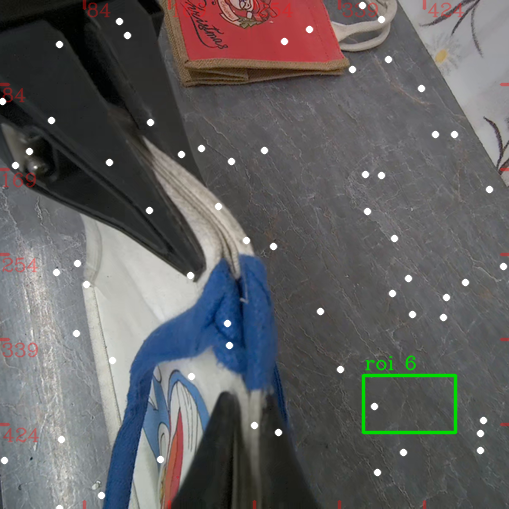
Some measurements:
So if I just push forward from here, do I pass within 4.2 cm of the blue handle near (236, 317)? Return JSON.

{"answer": true}

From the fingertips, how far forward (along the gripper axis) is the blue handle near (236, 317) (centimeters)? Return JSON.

{"answer_cm": 0.9}

